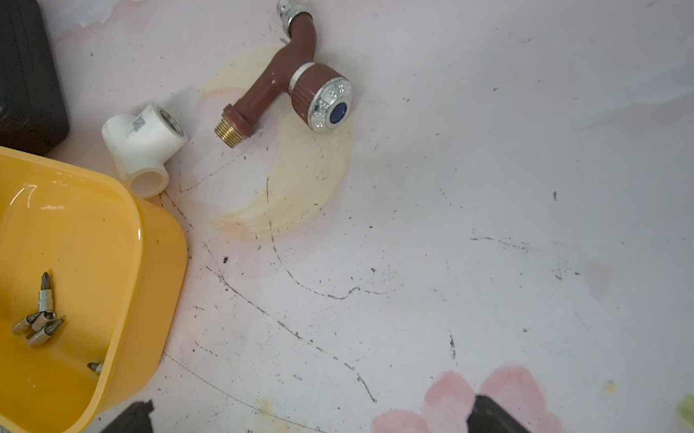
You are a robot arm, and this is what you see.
sensor-to-brown tap at (x=288, y=83) distance:
9.4in
closer to camera (the white pipe elbow at (x=143, y=142) vs the yellow storage box at (x=147, y=296)):
The yellow storage box
camera range to pixel (x=487, y=33):
9.6in
nearer item, pixel (x=188, y=136) vs pixel (x=615, y=152):
Pixel (x=615, y=152)
camera depth of pixel (x=312, y=265):
9.3in
